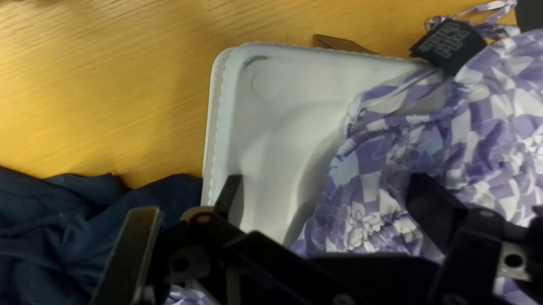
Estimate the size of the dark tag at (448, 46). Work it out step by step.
Physical size ≈ 2.2 cm
Edge pixels: (431, 63), (471, 26)
Size in pixels = √((471 - 431)² + (63 - 26)²) = 54 px
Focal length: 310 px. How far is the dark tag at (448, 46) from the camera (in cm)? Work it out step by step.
Depth = focal length · physical size / size in pixels = 310 · 2.2 / 54 = 12.6 cm
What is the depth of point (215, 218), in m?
0.111
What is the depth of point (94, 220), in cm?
26.8
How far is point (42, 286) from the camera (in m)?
0.255
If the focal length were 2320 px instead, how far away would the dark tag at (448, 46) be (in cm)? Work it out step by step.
Depth = focal length · physical size / size in pixels = 2320 · 2.2 / 54 = 94.5 cm
